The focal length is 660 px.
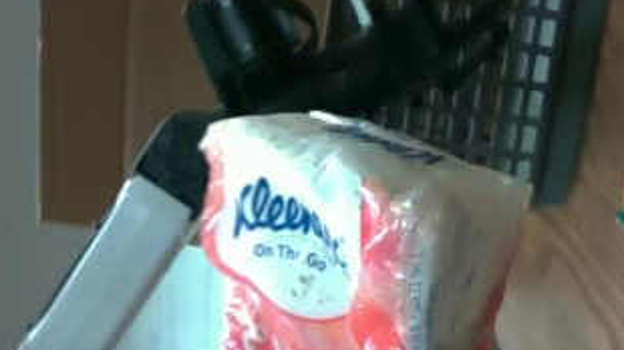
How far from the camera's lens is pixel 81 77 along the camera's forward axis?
1061 mm

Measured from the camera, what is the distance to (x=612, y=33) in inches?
23.24

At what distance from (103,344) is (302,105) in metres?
0.22

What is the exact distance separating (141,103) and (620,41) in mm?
737

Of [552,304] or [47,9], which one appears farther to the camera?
[47,9]

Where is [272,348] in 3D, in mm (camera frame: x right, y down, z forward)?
(-6, 30, 115)

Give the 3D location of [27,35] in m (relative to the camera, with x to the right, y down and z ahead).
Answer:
(-1.287, -0.641, 3.183)

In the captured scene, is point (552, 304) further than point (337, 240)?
Yes

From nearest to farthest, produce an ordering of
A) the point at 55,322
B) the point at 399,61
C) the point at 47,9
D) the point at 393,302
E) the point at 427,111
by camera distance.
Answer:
the point at 393,302, the point at 399,61, the point at 55,322, the point at 427,111, the point at 47,9

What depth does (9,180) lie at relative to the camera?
3.33 meters

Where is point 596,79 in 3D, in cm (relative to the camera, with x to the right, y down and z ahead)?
(28.3, -9.5, 61.6)

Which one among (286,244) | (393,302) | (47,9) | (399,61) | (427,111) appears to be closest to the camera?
(393,302)

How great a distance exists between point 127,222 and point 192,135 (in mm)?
76

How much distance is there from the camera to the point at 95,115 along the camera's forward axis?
107.5 centimetres

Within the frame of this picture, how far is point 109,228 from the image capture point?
0.47 meters

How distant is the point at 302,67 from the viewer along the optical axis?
46.7cm

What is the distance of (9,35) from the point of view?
3186 millimetres

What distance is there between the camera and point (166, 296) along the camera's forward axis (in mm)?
2733

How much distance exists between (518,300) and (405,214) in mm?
755

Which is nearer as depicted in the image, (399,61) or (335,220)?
(335,220)

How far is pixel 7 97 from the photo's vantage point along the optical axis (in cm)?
324.9

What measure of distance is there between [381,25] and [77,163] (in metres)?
0.78

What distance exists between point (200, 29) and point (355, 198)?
39.8 centimetres
